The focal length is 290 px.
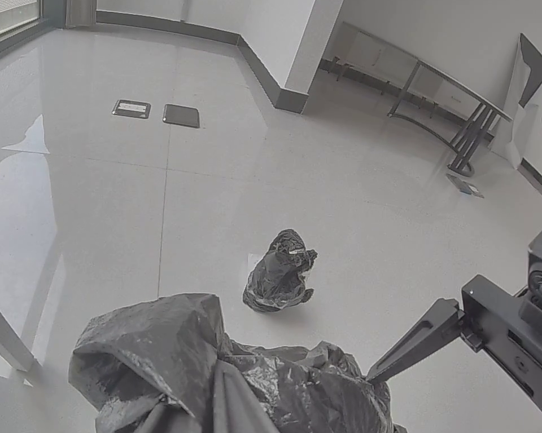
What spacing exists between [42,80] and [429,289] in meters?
1.449

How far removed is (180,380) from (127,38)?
2032mm

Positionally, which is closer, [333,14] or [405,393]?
[405,393]

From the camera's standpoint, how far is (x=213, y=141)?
873 mm

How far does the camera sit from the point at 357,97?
6.639 feet

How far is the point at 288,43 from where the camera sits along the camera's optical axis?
1.213m

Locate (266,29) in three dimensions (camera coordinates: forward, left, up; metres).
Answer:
(1.508, -0.017, 1.059)

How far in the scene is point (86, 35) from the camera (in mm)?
1358

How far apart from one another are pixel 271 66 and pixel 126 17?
128.9cm

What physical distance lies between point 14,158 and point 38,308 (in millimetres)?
426

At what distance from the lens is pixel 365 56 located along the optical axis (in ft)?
7.024

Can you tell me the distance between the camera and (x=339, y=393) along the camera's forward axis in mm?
124

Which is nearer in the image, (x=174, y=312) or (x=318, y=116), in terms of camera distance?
(x=174, y=312)

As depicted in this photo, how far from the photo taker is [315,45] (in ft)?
3.684

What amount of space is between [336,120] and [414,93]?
1576 millimetres

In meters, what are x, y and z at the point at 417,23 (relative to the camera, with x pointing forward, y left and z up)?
(2.140, -1.311, 1.580)

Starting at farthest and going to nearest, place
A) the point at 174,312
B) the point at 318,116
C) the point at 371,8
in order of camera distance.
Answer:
the point at 371,8 → the point at 318,116 → the point at 174,312

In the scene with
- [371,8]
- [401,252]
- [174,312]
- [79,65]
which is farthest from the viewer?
[371,8]

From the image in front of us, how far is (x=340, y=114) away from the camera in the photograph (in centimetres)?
154.5

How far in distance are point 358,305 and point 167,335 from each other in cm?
59.0

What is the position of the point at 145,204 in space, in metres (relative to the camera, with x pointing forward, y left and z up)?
(0.584, 0.264, 0.025)

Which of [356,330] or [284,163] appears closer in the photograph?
[356,330]

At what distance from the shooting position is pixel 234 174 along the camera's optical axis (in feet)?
2.574
